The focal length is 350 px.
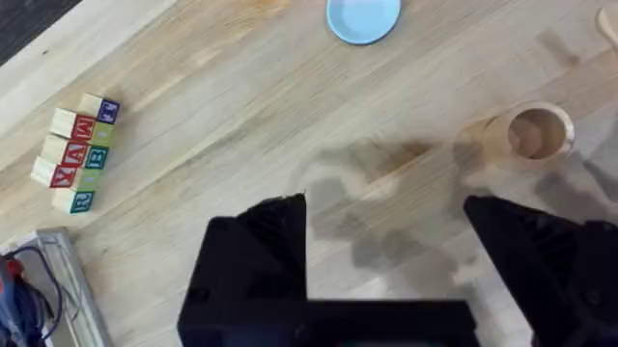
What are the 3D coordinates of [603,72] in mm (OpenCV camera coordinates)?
(286, -101, 339)

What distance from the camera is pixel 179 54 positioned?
440 millimetres

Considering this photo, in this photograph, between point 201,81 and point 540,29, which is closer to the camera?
point 540,29

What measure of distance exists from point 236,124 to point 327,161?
120 millimetres

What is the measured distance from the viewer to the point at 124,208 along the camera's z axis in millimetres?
453

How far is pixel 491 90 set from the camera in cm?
36.1

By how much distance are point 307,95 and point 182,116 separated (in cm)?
16.0

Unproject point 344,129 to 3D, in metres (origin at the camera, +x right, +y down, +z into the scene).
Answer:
(0.043, -0.053, 0.394)

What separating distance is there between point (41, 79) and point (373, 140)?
462mm

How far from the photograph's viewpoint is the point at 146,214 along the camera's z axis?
44.6 cm

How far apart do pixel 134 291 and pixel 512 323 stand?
1.430 feet

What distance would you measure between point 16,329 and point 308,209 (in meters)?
0.368

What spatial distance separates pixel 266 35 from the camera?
0.416m

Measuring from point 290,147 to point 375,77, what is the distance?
123mm

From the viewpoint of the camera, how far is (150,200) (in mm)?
445

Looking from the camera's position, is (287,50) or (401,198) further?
(287,50)

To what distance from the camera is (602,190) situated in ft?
1.110

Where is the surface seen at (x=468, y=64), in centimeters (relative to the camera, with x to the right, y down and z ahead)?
(16.9, -11.8, 36.6)

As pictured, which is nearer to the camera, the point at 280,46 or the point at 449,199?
the point at 449,199

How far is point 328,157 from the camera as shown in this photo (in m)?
0.397

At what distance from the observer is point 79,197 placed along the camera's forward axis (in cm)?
44.4
